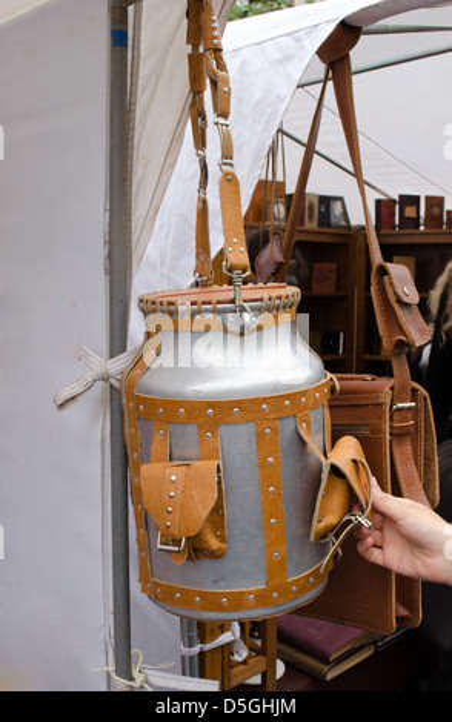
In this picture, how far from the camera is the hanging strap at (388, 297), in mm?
1276 mm.
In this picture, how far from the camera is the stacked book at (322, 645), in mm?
1817 mm.
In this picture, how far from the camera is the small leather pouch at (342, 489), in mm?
1102 mm.
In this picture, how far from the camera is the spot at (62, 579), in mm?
1364 mm.
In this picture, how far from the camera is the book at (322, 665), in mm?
1808 mm.
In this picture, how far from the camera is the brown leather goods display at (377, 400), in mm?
1268 mm.
